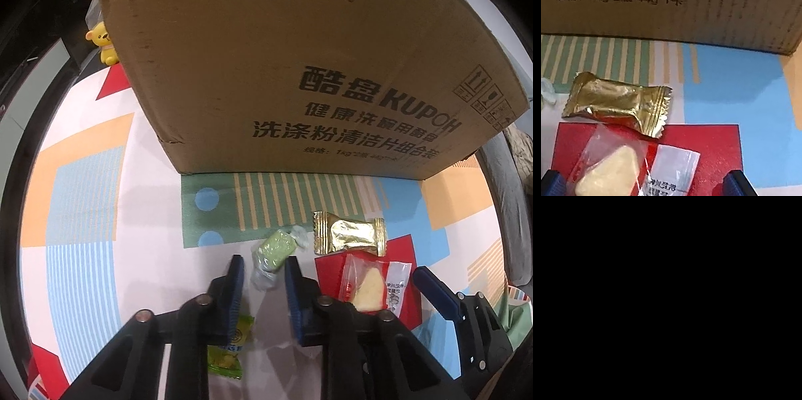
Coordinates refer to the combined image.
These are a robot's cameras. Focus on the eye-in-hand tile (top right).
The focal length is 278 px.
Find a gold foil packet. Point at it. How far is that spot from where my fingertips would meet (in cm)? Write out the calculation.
Where the fingertips would meet: pixel (646, 174), depth ≈ 12.9 cm
Gold foil packet: pixel (618, 103), depth ≈ 14.0 cm
Forward = object depth - fingertip depth = 14.0 - 12.9 = 1.1 cm
Right of the fingertips ≈ -1.4 cm
Down from the fingertips ≈ -3.4 cm
Straight-line distance = √(forward² + right² + down²) = √(1.1² + (-1.4)² + (-3.4)²) = 3.8 cm
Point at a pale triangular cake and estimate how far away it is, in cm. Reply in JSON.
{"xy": [613, 180], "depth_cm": 12.0}
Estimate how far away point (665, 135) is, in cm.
14.1
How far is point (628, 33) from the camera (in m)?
0.169
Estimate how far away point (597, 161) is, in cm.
12.8
